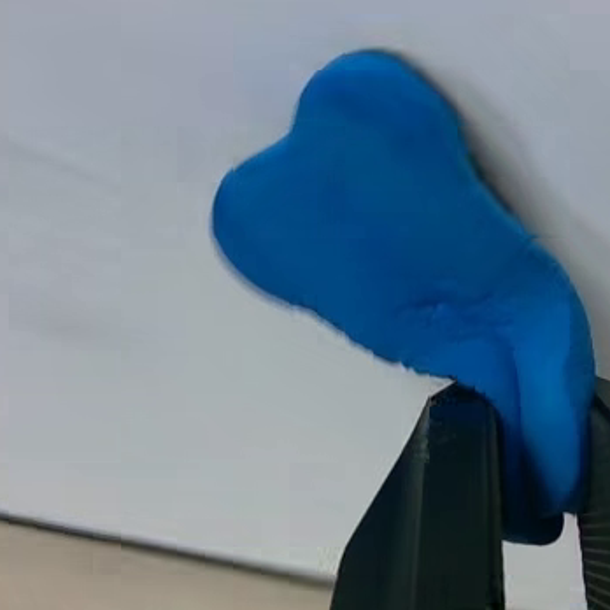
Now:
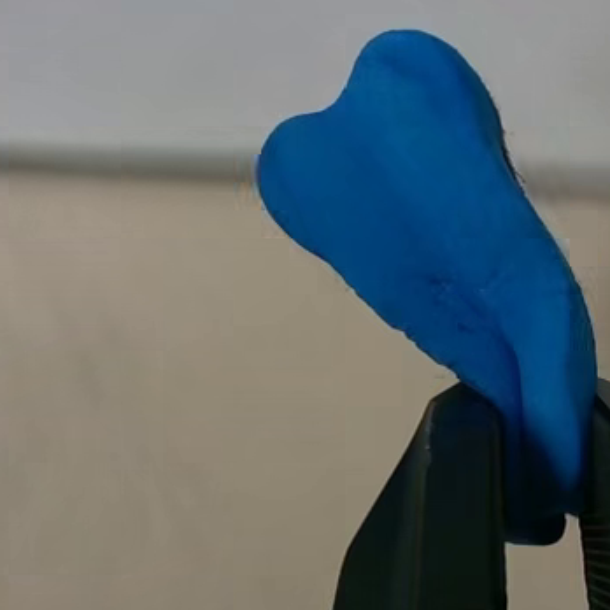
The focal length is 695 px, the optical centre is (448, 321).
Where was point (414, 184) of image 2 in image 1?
moved
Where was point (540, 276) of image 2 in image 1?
moved
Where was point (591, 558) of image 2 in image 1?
on the gripper
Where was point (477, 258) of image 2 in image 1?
moved
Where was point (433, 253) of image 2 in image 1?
moved
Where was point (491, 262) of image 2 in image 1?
moved
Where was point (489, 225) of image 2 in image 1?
moved
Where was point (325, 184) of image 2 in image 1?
moved
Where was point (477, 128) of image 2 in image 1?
moved
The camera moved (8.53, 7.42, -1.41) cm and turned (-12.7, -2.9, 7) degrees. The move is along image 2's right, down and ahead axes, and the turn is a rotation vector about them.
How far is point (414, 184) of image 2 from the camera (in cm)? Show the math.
Same point in image 1: it moved, so can't triangulate
Depth ≈ 9.2 cm
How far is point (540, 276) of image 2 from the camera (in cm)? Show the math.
Same point in image 1: it moved, so can't triangulate
Depth ≈ 8.9 cm
